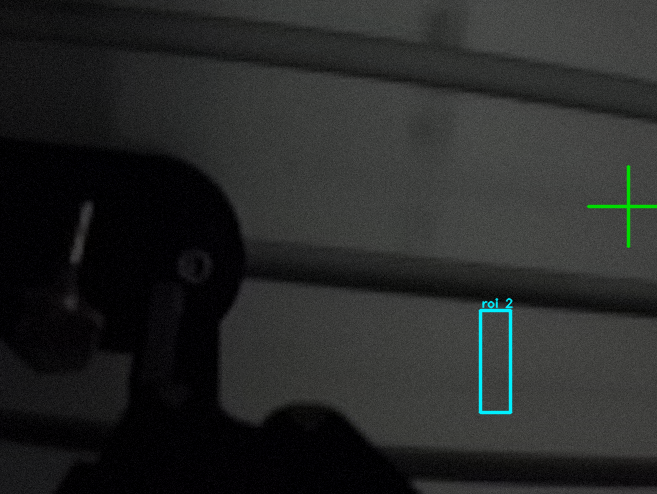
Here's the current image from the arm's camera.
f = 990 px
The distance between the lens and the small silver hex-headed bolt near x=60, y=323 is 17.2 cm.
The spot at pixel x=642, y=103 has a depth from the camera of 23.6 cm.
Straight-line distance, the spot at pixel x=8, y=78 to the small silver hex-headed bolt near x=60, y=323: 6.9 cm.
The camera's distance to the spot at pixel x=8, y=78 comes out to 21.1 cm.
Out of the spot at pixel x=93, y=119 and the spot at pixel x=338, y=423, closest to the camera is the spot at pixel x=338, y=423.
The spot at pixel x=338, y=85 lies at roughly 22.0 cm from the camera.
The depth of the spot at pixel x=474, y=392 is 24.5 cm.
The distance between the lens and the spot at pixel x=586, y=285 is 24.8 cm.
